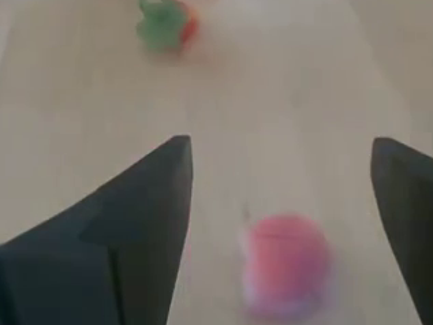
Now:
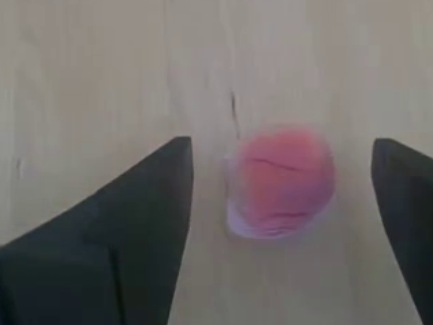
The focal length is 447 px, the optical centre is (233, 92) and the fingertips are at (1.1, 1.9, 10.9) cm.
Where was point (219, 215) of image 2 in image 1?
[236, 291]
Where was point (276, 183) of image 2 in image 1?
[279, 253]
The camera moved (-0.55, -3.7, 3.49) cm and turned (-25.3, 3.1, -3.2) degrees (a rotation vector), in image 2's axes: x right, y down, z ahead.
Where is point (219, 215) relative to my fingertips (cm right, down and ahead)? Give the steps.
Match in image 1: (236, 291)
Lens distortion: small
Corrected for the turn = (236, 291) rotated by (25.3, -3.1, 3.2) degrees = (207, 81)
Parallax in y = 81 - 215 = -134 px
Pixels from centre = 81 - 92 = -11 px
Depth = (focal length * move down - pixels from centre * move ahead) / parallax = (447 * (-3.7) - (-11) * 3.49) / (-134) = (-1653.9 - (-38.39)) / (-134) = -1615.51 / (-134) = 12.1 cm
Right of the camera = (x - centre x) * depth / focal length = (219 - 233) * 12.1 / 447 = -0.4 cm
Down from the camera = (y - centre y) * depth / focal length = (215 - 92) * 12.1 / 447 = 3.3 cm
Offset = (right, down, depth) - fingertips = (-0.4, 3.3, 12.1) - (1.1, 1.9, 10.9) = (-1.5, 1.4, 1.2) cm
Is that point where the fingertips would close? maybe
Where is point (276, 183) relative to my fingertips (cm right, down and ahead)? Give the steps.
Match in image 1: (279, 253)
Lens distortion: small
Corrected for the turn = (279, 253) rotated by (25.3, -3.1, 3.2) degrees = (249, 50)
Parallax in y = 50 - 183 = -133 px
Pixels from centre = 50 - 92 = -42 px
Depth = (focal length * move down - pixels from centre * move ahead) / parallax = (447 * (-3.7) - (-42) * 3.49) / (-133) = (-1653.9 - (-146.58)) / (-133) = -1507.32 / (-133) = 11.3 cm
Right of the camera = (x - centre x) * depth / focal length = (276 - 233) * 11.3 / 447 = 1.1 cm
Down from the camera = (y - centre y) * depth / focal length = (183 - 92) * 11.3 / 447 = 2.3 cm
Offset = (right, down, depth) - fingertips = (1.1, 2.3, 11.3) - (1.1, 1.9, 10.9) = (0.0, 0.4, 0.4) cm
Is that point where the fingertips would close? yes
